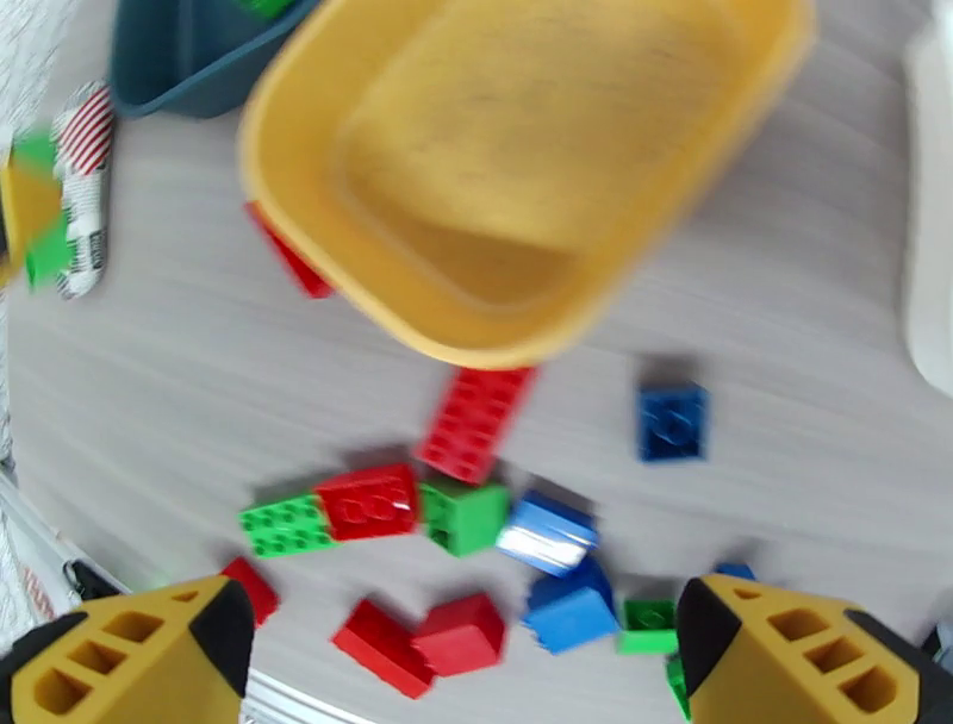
Suppose the green lego at (x=465, y=516) slid a tiny bit left within the picture. Would its on-screen distance from the green brick at (x=290, y=526) grow?
=> No
Should I tell a person facing the camera to turn to their left from the green lego at (x=465, y=516) to find the green brick at (x=290, y=526)?
=> No
